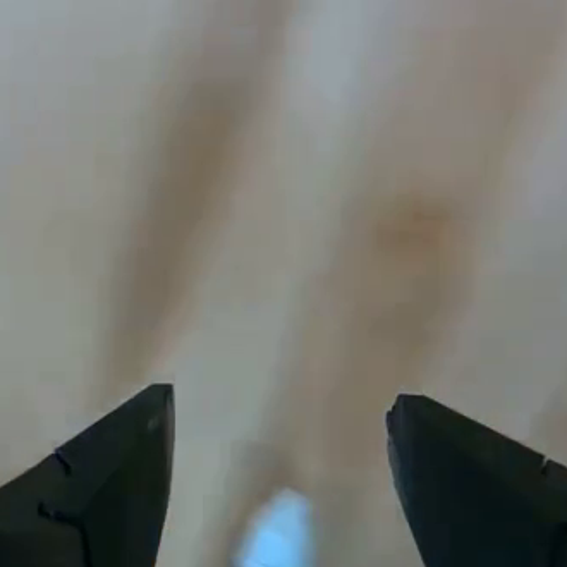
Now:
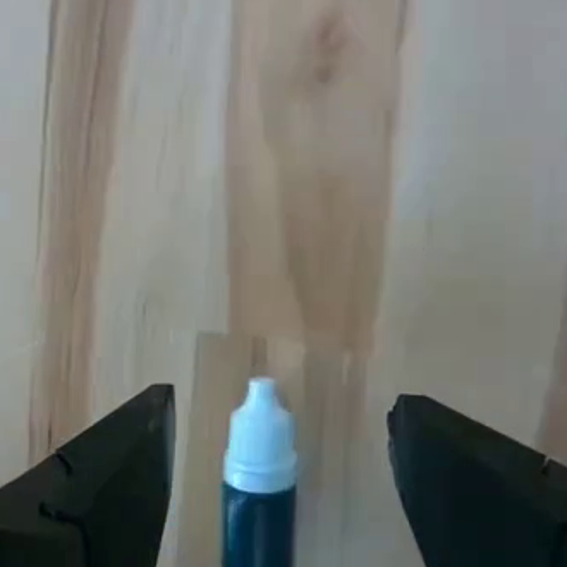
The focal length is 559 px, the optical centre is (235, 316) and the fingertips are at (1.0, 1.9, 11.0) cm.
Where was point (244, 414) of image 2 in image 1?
[270, 521]
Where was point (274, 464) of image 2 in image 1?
out of view
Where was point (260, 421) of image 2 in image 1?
[284, 529]
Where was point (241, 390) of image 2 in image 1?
[269, 499]
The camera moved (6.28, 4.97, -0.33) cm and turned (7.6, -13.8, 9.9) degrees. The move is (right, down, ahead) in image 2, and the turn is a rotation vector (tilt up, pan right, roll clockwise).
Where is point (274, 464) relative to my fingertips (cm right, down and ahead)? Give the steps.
In image 1: out of view, so can't triangulate
Depth: about 13.2 cm
Right of the camera = (x - centre x) * depth / focal length = (274 - 235) * 13.2 / 559 = 0.9 cm
Down from the camera = (y - centre y) * depth / focal length = (464 - 316) * 13.2 / 559 = 3.5 cm
Offset = (right, down, depth) - fingertips = (0.9, 3.5, 13.2) - (1.0, 1.9, 11.0) = (-0.1, 1.6, 2.2) cm
Would the fingertips close on that exact spot? no
